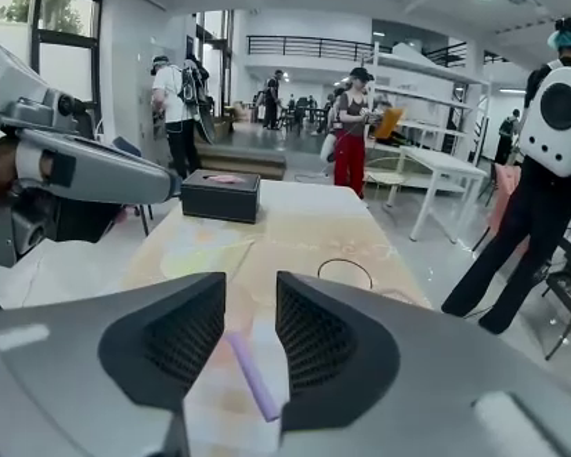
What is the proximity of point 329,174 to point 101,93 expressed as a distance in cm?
350.6

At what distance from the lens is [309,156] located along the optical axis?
321.4cm

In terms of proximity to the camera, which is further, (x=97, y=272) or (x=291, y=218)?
(x=97, y=272)

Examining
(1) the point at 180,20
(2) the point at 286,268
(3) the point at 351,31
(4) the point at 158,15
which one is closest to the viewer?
(2) the point at 286,268

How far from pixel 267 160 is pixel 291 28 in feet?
10.671

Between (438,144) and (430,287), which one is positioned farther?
(438,144)

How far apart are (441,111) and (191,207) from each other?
5612 mm

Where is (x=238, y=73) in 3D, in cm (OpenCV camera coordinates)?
(-99.8, -346.5, 380.7)

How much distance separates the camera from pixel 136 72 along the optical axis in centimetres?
161.7

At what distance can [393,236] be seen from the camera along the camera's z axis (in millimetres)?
1994

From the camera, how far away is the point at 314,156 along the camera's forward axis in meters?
3.198

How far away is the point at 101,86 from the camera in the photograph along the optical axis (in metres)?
1.648

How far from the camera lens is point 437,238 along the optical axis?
201.1 centimetres

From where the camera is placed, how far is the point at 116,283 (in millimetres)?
325

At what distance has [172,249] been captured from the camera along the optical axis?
0.430 meters

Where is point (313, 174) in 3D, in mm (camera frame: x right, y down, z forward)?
(431, -800, 3118)

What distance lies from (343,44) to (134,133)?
14.831 ft
